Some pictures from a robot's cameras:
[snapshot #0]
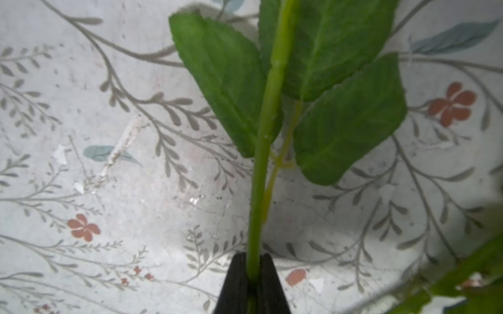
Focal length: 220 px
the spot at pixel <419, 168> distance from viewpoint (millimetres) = 92
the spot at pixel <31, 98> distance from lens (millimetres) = 92
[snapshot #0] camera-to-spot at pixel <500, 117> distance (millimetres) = 83
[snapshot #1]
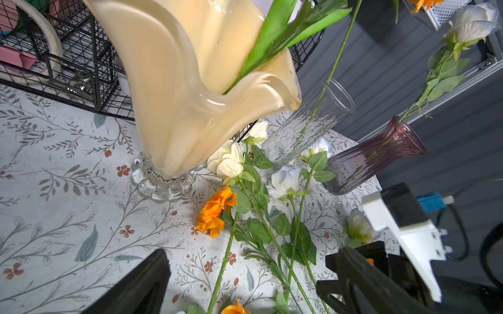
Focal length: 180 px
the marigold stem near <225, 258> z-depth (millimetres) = 238
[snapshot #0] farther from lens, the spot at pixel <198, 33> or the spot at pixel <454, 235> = spot at pixel <454, 235>
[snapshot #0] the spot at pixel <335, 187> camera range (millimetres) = 96
